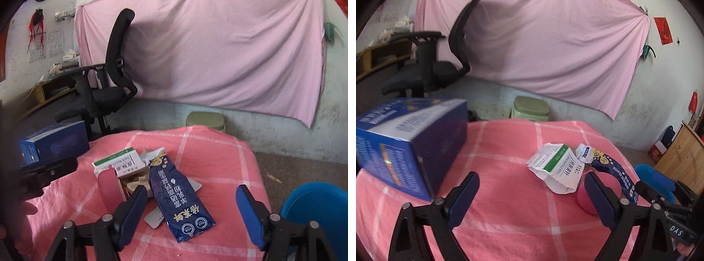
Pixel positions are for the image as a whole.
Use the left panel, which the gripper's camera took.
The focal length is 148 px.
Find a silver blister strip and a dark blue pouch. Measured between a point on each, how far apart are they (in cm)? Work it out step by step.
Silver blister strip: pixel (154, 217), depth ≈ 14.9 cm
Dark blue pouch: pixel (180, 199), depth ≈ 14.9 cm
Difference across the image ≈ 3.8 cm
Depth difference = 14.9 - 14.9 = 0.0 cm
Distance = sqrt(difference across the image^2 + depth difference^2) = sqrt(3.8^2 + 0.0^2) = 3.8 cm
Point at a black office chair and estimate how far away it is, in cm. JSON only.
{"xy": [105, 93], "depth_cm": 74.8}
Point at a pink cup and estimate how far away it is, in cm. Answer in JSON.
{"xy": [109, 187], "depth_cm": 12.9}
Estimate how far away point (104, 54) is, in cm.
84.6
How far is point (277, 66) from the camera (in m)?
0.682
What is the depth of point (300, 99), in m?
0.761
